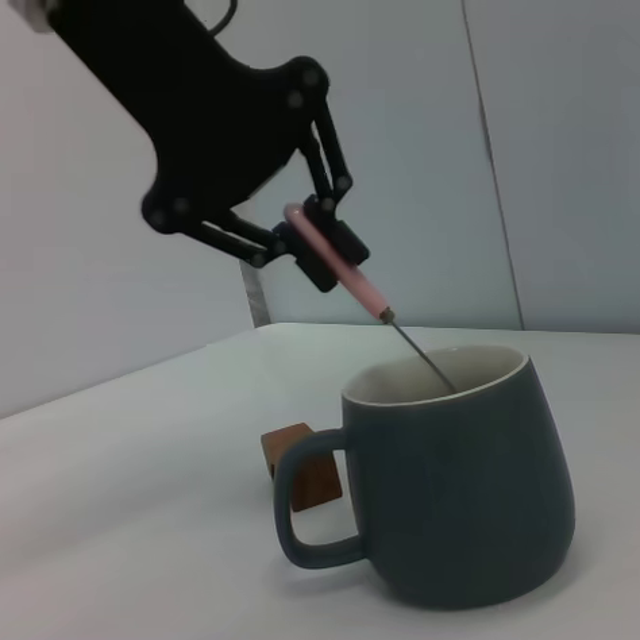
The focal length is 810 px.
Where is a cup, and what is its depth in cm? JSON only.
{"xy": [461, 478], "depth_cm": 31.1}
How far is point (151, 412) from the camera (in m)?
0.742
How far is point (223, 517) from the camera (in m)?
0.470
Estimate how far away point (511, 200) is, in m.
0.693
